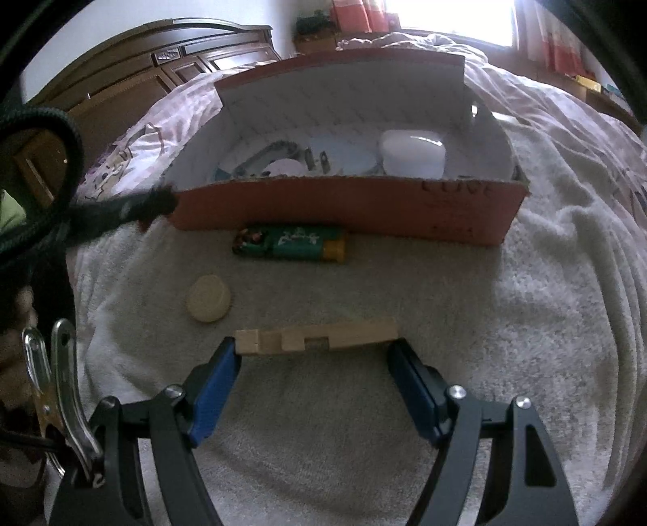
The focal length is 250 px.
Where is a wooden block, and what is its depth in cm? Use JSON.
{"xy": [316, 338], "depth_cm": 11.1}
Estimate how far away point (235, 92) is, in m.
0.220
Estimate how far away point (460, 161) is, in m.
0.170
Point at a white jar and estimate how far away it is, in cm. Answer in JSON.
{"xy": [412, 153], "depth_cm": 12.7}
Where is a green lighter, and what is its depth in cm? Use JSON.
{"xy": [291, 244], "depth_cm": 15.3}
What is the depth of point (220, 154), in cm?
25.4
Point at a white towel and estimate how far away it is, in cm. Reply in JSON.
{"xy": [505, 344], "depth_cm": 9.9}
